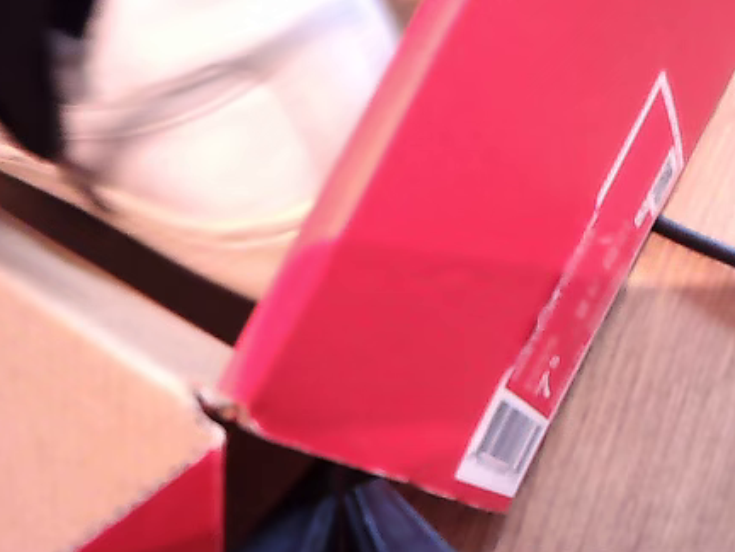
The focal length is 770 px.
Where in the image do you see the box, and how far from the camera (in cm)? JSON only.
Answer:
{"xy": [523, 181], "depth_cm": 11.7}

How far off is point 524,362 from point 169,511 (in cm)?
7.7

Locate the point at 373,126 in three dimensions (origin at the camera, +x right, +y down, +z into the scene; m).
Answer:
(0.001, -0.017, 0.089)

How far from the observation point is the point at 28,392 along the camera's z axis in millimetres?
119

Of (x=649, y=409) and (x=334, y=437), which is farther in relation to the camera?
(x=649, y=409)

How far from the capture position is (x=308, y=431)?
0.095 metres

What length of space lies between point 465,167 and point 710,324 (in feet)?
0.341

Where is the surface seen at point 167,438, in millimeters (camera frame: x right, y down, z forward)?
(-25, 21, 95)

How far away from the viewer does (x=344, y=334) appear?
94mm

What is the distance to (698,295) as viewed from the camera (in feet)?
0.600

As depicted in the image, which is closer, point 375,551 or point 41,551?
point 375,551

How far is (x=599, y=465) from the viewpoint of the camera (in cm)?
18.0

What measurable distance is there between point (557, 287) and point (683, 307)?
0.057 m

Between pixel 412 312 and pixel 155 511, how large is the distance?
0.042 meters

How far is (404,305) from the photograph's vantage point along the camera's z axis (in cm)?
10.2

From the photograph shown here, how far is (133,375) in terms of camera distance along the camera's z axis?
0.097 metres

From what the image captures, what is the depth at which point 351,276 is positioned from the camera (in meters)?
0.091

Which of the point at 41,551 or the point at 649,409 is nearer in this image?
the point at 41,551
